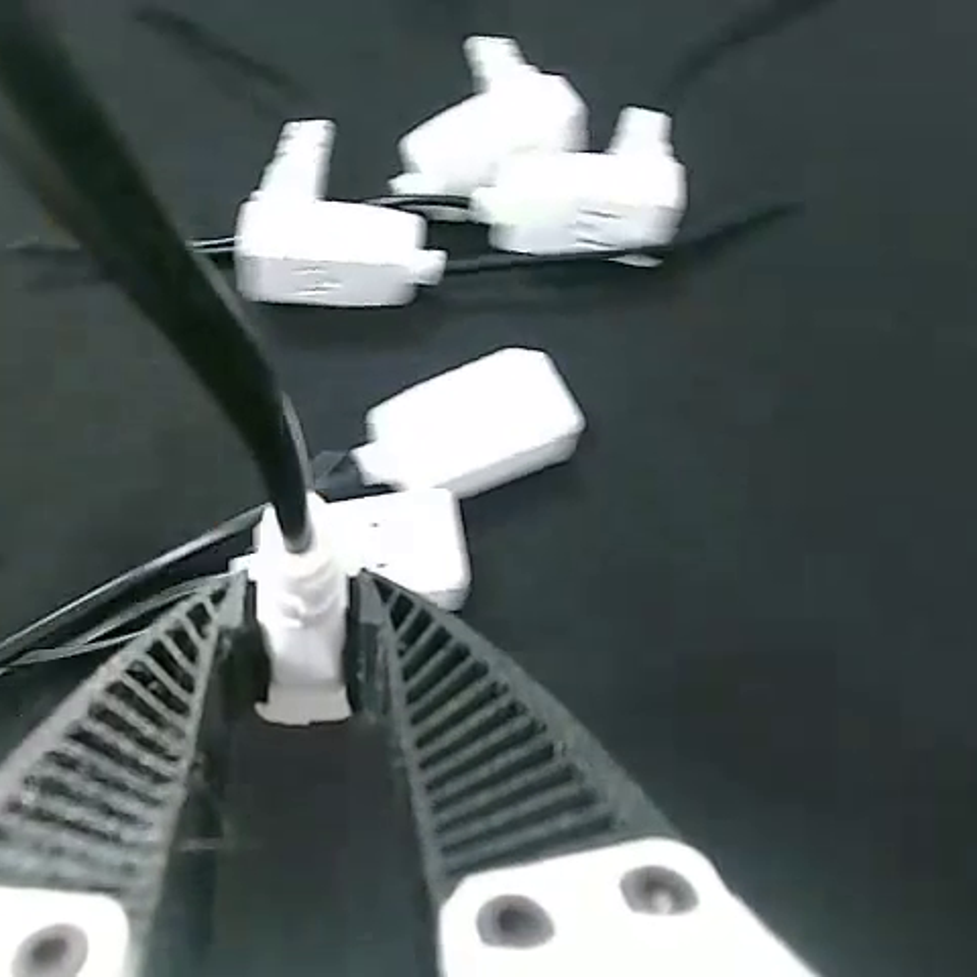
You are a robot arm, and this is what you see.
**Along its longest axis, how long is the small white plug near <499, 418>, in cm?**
6.2

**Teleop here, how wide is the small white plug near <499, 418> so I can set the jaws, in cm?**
3.4

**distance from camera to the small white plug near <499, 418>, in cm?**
25.6

